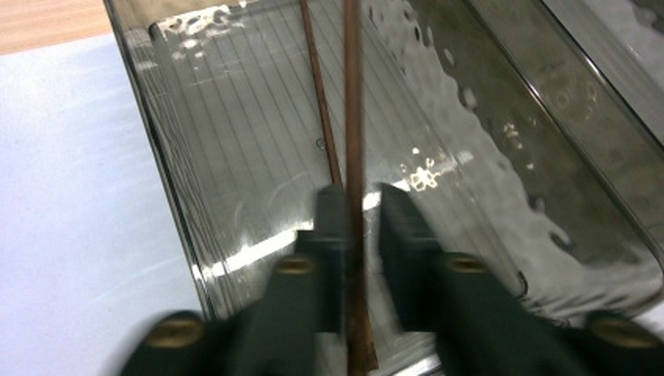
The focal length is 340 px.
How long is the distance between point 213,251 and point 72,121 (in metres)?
0.121

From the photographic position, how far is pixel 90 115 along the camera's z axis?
0.668ft

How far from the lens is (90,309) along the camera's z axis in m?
0.167

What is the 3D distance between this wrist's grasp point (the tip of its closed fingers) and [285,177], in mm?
94

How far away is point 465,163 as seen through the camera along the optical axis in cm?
20.6

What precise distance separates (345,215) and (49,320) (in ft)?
0.565

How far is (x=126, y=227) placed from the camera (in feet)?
0.597

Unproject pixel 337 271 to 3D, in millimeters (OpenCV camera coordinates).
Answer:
(2, 18, 73)

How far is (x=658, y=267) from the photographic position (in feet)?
0.403

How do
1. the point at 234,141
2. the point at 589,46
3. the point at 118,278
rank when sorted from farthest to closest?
the point at 589,46, the point at 234,141, the point at 118,278

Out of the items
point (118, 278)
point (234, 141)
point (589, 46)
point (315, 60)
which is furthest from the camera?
point (589, 46)

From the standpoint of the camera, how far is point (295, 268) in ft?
0.231

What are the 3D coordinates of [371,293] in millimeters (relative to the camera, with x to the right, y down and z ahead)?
(22, 56, 180)

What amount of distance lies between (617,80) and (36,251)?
39.5cm

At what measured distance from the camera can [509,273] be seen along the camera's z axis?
0.190m

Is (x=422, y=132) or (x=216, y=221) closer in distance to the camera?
(x=216, y=221)

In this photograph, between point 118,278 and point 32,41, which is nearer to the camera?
point 118,278

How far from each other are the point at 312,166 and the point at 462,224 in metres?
0.095

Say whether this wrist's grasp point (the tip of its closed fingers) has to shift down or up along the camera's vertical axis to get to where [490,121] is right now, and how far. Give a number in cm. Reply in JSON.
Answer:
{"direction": "up", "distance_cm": 4.1}

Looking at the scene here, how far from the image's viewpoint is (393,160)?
8.26 inches

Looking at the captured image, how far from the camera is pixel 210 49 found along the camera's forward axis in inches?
8.92

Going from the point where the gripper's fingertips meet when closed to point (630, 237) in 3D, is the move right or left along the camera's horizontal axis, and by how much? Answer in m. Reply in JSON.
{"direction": "right", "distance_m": 0.104}

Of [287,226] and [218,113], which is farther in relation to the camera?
[218,113]

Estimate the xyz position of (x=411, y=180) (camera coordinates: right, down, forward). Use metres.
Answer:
(0.049, -0.004, 0.206)

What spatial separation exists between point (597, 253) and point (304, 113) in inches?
6.55

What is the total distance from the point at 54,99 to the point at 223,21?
0.117 m

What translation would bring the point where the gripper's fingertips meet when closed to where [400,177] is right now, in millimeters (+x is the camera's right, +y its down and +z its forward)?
(32, -13, 94)
